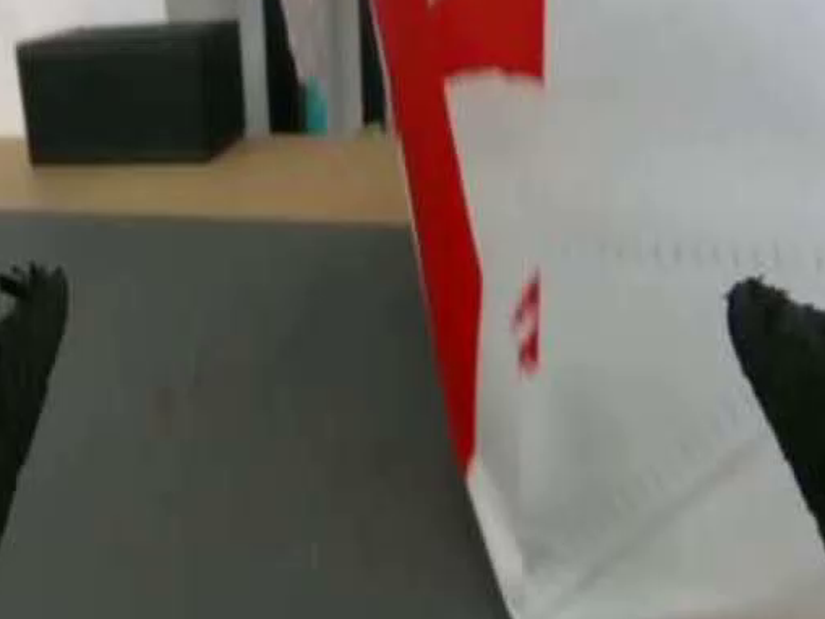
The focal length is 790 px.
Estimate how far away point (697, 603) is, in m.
0.244
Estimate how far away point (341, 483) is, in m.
0.359
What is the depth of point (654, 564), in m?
0.245
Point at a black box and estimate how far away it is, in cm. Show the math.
Location: (130, 91)
Edges: (23, 100), (242, 90)
Size in pixels = sqrt((242 - 23)^2 + (100 - 90)^2) = 219 px
Actual size: about 22.5 cm
Depth = focal length * actual size / size in pixels = 790 * 22.5 / 219 = 81.2 cm
